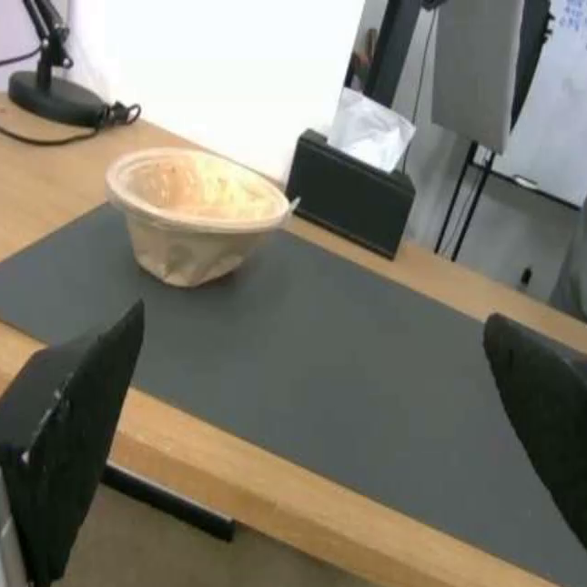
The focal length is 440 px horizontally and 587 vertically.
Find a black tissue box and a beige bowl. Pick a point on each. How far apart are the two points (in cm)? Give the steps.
Black tissue box: at (353, 198), depth: about 70.7 cm
Beige bowl: at (196, 230), depth: about 36.7 cm
Offset in the image plane: about 21.1 cm
Depth offset = 70.7 - 36.7 = 34.0 cm
Straight-line distance = sqrt(offset in the image plane^2 + depth offset^2) = sqrt(21.1^2 + 34.0^2) = 40.0 cm
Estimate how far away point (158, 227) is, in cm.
36.1
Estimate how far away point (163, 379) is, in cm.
32.6
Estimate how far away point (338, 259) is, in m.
0.633
